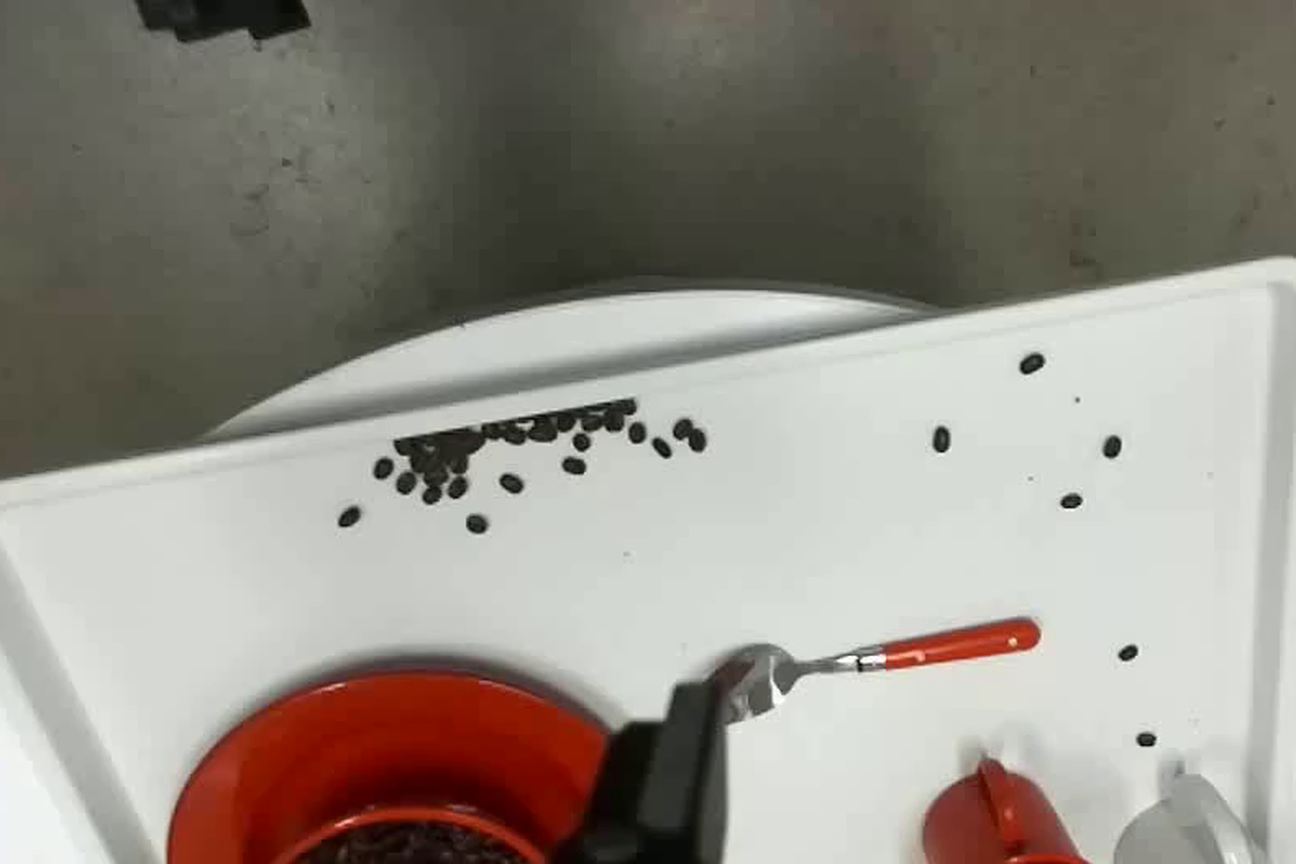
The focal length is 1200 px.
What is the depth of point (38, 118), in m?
1.198
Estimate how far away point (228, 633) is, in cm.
58.5
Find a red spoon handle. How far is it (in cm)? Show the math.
Pixel: (1006, 636)
Opposite edges: (883, 655), (1039, 631)
Span in the image = √((1039 - 883)² + (655 - 631)²) = 158 px
Real span ≈ 8.5 cm
Depth = focal length × real span / span in the image = 1200 × 8.5 / 158 = 64.6 cm
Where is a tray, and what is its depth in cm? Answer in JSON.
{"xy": [159, 584], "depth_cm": 56.9}
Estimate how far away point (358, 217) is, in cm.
129.7
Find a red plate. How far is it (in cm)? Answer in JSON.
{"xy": [401, 740], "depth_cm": 60.0}
